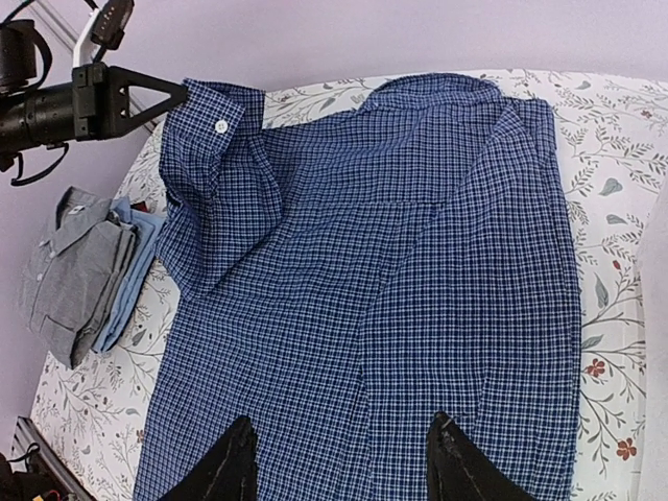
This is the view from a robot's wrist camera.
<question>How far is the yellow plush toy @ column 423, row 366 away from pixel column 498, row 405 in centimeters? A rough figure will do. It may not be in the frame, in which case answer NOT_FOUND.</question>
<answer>NOT_FOUND</answer>
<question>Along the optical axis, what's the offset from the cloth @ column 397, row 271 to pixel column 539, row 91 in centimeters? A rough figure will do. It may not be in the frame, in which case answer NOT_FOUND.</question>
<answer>6cm.</answer>
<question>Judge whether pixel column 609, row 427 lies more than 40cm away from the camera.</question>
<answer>No.</answer>
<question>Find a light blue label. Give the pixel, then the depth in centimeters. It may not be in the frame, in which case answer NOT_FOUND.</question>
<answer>NOT_FOUND</answer>
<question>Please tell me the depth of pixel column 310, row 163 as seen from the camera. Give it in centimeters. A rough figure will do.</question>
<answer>44cm.</answer>
